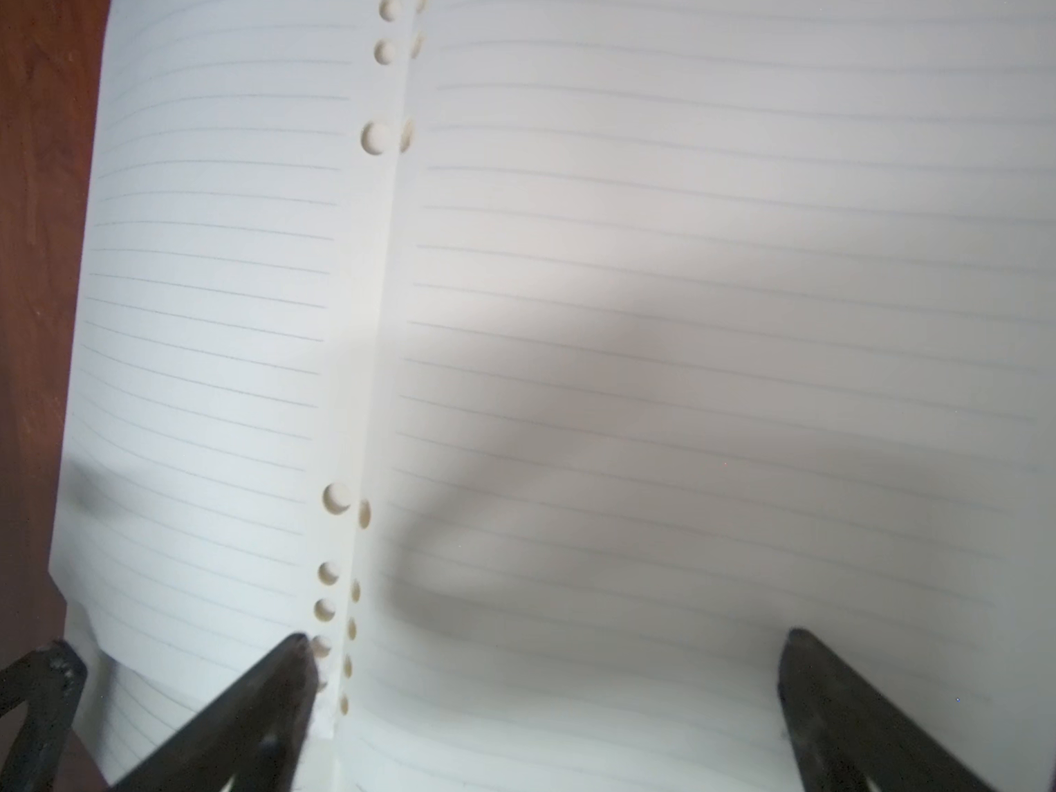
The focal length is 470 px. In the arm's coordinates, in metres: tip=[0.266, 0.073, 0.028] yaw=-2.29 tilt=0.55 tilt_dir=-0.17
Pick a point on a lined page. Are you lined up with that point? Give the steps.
Lined page: pixel (238, 188)
Where the gripper would land: (573, 628)
Offset right in the picture ~ -0.093 m
Offset up in the picture ~ 0.103 m
Picture right, in the arm's axes = (cos(yaw), sin(yaw)) = (cos(-2.29), sin(-2.29)) = (-0.659, -0.752)
Picture up, in the arm's axes = (-sin(yaw), cos(yaw)) = (0.752, -0.659)
Move = offset right * picture right + offset up * picture up = -0.093 * (-0.659, -0.752) + 0.103 * (0.752, -0.659) = (0.139, 0.002) m
New position = tip + move = (0.266, 0.073) + (0.139, 0.002) = (0.405, 0.075) m
Distance to move = sqrt(0.139**2 + 0.002**2) = 0.139 m
Lined up (within 0.02 m)? 0.139 >= 0.02, so no
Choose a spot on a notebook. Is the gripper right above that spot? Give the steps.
Notebook: pixel (616, 329)
Where the gripper would land: (573, 628)
Offset right in the picture ~ 0.010 m
Offset up in the picture ~ 0.065 m
Picture right, in the arm's axes = (cos(yaw), sin(yaw)) = (cos(-2.29), sin(-2.29)) = (-0.659, -0.752)
Picture up, in the arm's axes = (-sin(yaw), cos(yaw)) = (0.752, -0.659)
Move = offset right * picture right + offset up * picture up = 0.010 * (-0.659, -0.752) + 0.065 * (0.752, -0.659) = (0.042, -0.050) m
New position = tip + move = (0.266, 0.073) + (0.042, -0.050) = (0.308, 0.023) m
Distance to move = sqrt(0.042**2 + (-0.050)**2) = 0.065 m
Lined up (within 0.02 m)? 0.065 >= 0.02, so no
